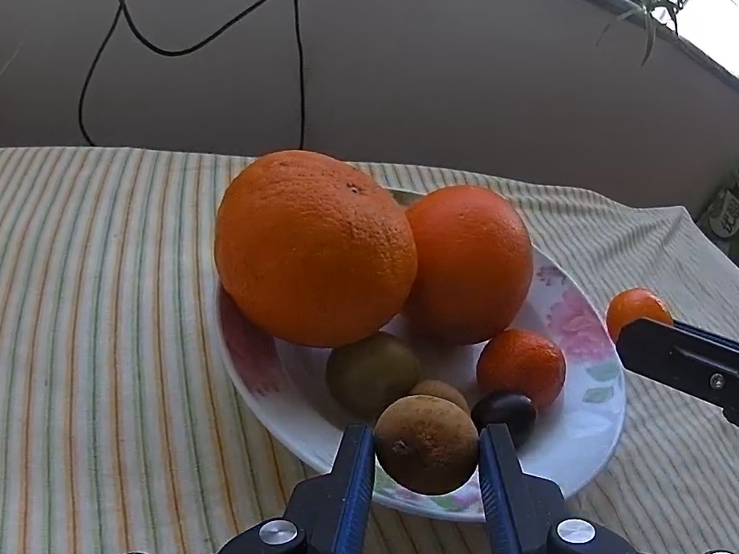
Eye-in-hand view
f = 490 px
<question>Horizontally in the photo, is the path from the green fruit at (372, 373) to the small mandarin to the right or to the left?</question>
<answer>right</answer>
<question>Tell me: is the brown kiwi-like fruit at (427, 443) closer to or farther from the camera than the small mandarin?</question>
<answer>closer</answer>
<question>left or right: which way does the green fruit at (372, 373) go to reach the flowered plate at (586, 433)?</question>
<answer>right</answer>
